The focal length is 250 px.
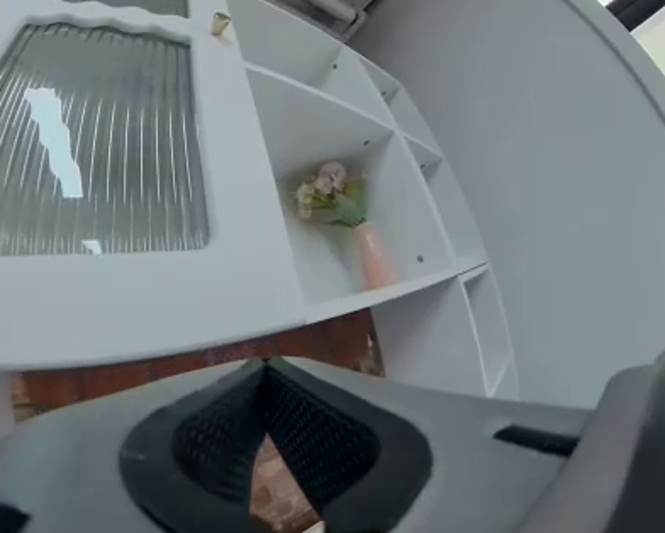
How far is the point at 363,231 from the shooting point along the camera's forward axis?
0.519m

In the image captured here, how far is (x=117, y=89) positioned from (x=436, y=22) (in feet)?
4.723

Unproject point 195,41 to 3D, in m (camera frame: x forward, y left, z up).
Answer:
(0.176, 0.126, 0.231)

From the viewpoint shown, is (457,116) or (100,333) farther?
(457,116)

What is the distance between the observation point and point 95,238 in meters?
0.107

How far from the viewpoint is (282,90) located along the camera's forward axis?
0.320 metres

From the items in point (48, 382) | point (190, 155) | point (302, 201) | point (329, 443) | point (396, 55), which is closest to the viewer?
point (329, 443)

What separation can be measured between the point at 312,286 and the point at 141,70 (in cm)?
48.7

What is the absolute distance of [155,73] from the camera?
0.150 metres

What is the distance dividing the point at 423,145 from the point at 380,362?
23.55 inches

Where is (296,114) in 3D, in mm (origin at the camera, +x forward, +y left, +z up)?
(380, 51, 252)

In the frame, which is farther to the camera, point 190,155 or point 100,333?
point 190,155

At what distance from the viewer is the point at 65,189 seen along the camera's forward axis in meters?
0.098

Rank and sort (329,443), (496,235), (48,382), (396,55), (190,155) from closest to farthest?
(329,443), (190,155), (48,382), (496,235), (396,55)

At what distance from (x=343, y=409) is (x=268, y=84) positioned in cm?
38.3

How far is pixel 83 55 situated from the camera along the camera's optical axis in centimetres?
10.4

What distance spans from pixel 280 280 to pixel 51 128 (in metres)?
0.201

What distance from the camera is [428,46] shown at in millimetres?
971

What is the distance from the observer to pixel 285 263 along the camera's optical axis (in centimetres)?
18.7

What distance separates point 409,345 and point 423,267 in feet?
0.584

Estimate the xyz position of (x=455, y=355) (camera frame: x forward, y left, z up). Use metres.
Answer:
(0.508, -0.247, -0.177)

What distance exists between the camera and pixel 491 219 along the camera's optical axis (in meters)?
0.962

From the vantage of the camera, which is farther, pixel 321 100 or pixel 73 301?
pixel 321 100
